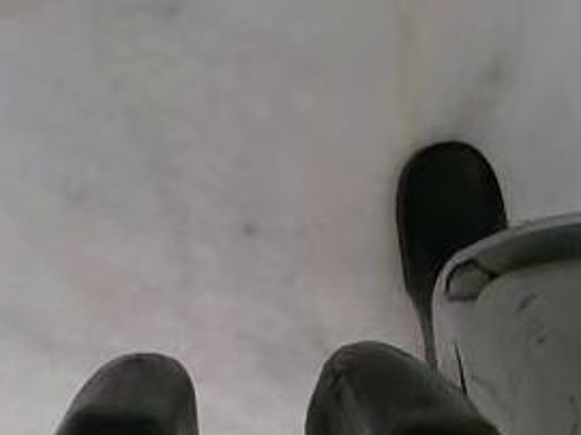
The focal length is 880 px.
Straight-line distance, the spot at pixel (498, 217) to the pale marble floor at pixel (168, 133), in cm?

24.2 centimeters

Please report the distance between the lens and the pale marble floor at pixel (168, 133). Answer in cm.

63.9 centimeters

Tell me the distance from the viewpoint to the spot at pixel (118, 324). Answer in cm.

64.4 centimeters

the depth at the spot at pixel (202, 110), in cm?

63.9 centimeters

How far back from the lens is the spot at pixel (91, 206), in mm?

638 millimeters

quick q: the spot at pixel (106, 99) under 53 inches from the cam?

Yep

